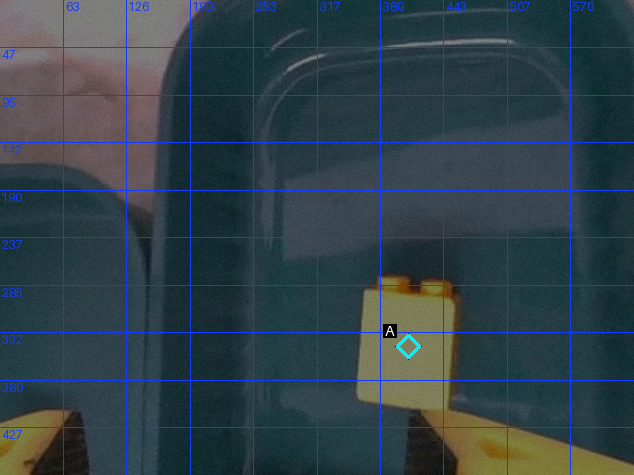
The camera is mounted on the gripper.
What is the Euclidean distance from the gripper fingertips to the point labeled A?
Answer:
roughly 17.7 centimeters
